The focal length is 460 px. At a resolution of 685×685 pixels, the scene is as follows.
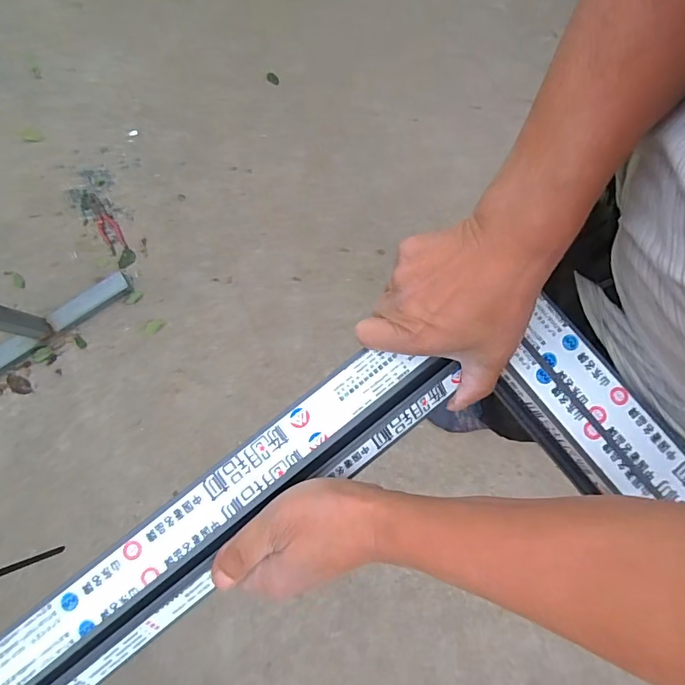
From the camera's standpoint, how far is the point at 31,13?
1450mm

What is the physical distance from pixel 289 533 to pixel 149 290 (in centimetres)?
117.0

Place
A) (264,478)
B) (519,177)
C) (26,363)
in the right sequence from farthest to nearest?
1. (26,363)
2. (264,478)
3. (519,177)

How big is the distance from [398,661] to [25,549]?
95.6cm

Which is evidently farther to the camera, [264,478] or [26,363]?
[26,363]

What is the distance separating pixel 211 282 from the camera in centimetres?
133.3

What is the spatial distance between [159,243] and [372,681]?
129.9 cm

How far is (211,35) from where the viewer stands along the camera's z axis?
1513 mm

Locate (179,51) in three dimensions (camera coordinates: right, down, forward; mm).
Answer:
(-528, -941, 1498)

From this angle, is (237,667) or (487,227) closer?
(487,227)

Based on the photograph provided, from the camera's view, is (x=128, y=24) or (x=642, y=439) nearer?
(x=642, y=439)

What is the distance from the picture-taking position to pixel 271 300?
1337mm

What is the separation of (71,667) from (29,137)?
5.028 ft

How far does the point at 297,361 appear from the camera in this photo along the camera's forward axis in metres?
1.29

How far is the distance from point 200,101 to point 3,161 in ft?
1.95

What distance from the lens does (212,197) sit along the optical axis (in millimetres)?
1387

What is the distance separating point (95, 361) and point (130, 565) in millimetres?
1094

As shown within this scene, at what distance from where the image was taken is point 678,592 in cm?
22.5

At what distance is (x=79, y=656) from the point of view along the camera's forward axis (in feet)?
1.07

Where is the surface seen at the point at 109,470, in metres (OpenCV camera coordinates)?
(-0.607, 0.334, 1.209)

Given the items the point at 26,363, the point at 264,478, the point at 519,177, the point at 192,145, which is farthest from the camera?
the point at 192,145

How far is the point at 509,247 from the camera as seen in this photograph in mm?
286

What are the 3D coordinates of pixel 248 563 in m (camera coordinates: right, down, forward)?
(-0.066, 0.155, 0.325)
